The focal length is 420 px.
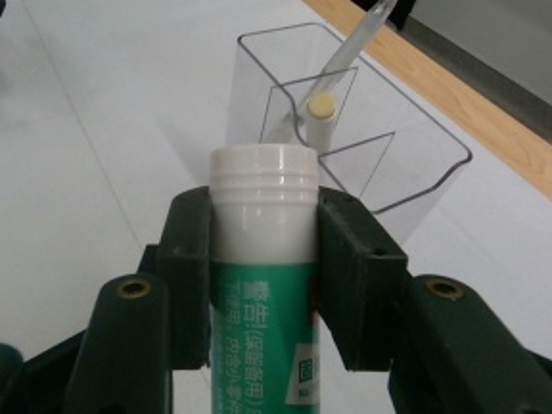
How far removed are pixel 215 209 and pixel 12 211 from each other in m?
0.222

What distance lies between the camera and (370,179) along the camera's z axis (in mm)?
263

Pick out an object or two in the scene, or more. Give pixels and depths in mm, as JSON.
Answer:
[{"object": "organizer", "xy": [395, 161], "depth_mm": 243}, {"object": "glue stick", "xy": [263, 257], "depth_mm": 88}]

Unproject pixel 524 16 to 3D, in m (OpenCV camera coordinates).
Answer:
(0.842, -0.654, 1.516)

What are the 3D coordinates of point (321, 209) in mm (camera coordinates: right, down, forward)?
(10, 1, 96)

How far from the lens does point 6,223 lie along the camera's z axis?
24.4 centimetres

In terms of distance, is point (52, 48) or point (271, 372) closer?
point (271, 372)

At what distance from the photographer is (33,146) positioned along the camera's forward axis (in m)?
0.286

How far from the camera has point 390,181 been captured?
252 millimetres

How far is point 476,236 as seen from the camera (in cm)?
31.2

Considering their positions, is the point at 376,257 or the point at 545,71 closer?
the point at 376,257

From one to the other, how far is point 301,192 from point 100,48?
356 mm

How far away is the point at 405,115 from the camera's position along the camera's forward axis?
0.228m

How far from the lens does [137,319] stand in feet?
0.202

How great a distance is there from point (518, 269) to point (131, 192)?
10.52 inches

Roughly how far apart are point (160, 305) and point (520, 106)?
6.028 ft

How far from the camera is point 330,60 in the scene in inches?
9.43

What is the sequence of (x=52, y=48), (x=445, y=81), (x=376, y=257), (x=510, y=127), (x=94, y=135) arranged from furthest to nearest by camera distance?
(x=445, y=81) → (x=510, y=127) → (x=52, y=48) → (x=94, y=135) → (x=376, y=257)
